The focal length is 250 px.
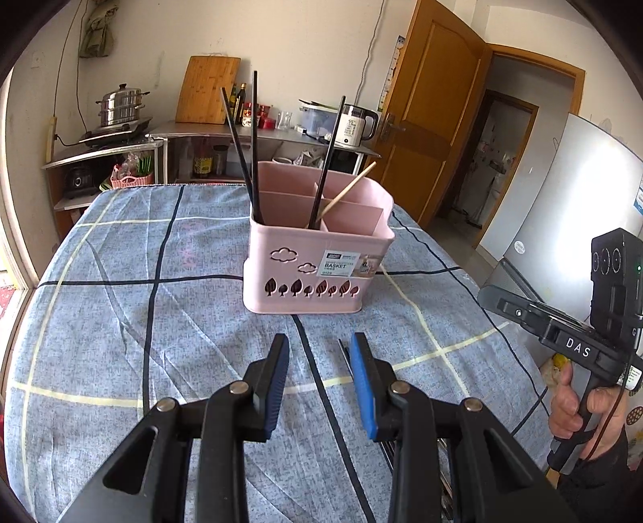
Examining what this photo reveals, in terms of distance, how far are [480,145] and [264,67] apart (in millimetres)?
3175

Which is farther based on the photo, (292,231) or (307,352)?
(307,352)

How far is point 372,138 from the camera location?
1.27m

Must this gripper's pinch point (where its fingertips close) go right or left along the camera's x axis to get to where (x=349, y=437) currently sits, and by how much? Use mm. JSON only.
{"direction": "right", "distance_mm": 27}

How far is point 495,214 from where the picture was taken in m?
2.25

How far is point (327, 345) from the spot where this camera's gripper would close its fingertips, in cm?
12.9

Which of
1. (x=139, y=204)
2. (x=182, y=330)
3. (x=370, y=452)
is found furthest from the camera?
(x=139, y=204)

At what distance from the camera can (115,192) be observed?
14.94 inches

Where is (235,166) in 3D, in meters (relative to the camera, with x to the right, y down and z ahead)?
(-0.497, -0.661, 1.327)

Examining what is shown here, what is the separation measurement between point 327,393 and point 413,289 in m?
0.23

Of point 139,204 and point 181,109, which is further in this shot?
point 181,109

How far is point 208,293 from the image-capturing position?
26.4 centimetres

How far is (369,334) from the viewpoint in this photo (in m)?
0.28

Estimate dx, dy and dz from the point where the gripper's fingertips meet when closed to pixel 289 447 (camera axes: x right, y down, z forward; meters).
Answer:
(-0.022, 0.104, 0.034)

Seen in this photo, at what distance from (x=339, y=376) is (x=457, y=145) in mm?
1922

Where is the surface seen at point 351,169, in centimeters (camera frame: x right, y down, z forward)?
(19.6, -62.1, 132.9)

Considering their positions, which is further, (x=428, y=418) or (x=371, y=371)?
(x=371, y=371)

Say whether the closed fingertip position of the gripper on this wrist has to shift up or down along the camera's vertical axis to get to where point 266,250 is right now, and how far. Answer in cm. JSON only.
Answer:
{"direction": "up", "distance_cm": 5.8}

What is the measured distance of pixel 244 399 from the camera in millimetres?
73

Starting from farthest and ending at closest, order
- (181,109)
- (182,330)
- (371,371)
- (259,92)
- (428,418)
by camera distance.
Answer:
(259,92) → (181,109) → (182,330) → (371,371) → (428,418)

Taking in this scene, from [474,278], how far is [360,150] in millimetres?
1646

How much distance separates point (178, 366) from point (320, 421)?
13.7 cm

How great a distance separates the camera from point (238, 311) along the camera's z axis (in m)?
0.26

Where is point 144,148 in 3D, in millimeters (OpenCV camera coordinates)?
(-748, -553, 767)

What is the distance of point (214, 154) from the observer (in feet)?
4.04

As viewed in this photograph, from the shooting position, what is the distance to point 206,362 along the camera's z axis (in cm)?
20.2

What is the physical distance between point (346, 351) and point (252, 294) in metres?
0.12
